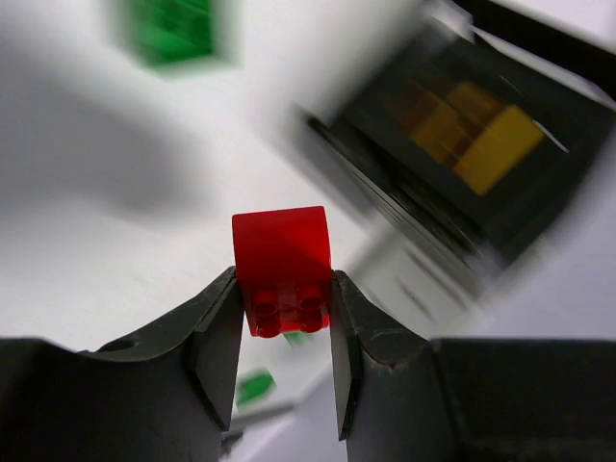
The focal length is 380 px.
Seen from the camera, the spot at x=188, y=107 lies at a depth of 181 mm.
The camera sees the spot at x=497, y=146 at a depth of 172 mm.
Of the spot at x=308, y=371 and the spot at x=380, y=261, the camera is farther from the spot at x=308, y=371.
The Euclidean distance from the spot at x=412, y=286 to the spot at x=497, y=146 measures 243 mm.
